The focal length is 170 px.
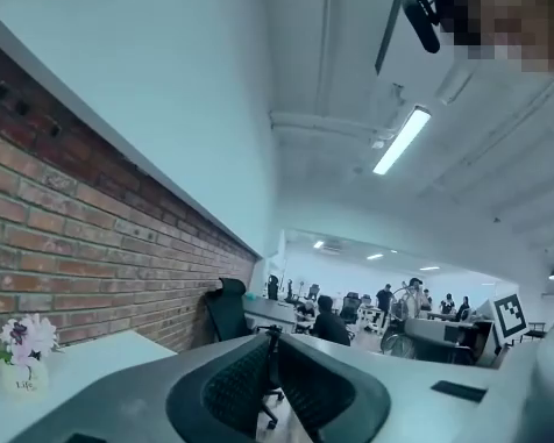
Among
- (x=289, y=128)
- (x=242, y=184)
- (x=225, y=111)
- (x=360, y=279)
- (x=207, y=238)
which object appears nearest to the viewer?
(x=225, y=111)

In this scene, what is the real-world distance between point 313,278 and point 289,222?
1.89 meters

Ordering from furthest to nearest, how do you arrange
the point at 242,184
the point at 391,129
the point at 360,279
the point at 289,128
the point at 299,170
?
1. the point at 360,279
2. the point at 299,170
3. the point at 289,128
4. the point at 391,129
5. the point at 242,184

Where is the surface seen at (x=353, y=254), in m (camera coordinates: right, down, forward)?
(1.986, 0.806, 4.321)

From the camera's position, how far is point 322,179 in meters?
3.42

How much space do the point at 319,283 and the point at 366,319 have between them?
1.94m

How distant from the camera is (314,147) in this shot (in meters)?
2.56

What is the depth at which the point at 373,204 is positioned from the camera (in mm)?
3259

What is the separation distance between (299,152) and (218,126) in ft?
6.76

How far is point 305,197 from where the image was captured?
340.6 cm

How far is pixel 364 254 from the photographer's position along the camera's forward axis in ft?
14.05

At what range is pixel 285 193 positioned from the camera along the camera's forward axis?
344.8cm

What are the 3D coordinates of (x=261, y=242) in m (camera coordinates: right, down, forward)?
(-0.230, 0.305, 2.548)

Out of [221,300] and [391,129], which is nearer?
[221,300]

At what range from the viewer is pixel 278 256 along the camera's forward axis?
3.81 m

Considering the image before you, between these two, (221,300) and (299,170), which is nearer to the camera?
(221,300)

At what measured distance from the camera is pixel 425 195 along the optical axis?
3.16 metres

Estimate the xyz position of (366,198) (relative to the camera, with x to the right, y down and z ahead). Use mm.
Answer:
(1734, -489, 3291)

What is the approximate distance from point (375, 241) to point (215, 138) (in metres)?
3.21

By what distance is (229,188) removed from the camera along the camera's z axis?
119.8 centimetres

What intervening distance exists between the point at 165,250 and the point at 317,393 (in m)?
0.96

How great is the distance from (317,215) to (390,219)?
4.847ft

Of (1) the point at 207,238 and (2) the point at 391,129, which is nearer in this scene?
(1) the point at 207,238
